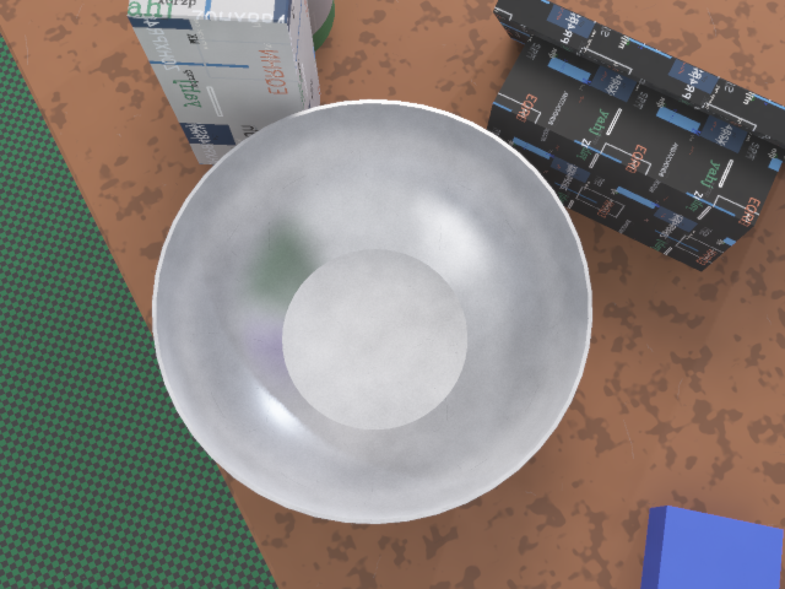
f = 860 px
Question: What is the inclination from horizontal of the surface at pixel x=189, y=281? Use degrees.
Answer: 70°.

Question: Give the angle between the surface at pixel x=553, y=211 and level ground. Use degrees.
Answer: 86°.

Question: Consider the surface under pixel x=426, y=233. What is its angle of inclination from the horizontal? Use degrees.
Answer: 34°.

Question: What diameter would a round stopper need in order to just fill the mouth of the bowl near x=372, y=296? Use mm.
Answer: 168 mm.

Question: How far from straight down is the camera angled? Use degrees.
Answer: 16°.

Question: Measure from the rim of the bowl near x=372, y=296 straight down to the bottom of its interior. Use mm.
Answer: 67 mm.

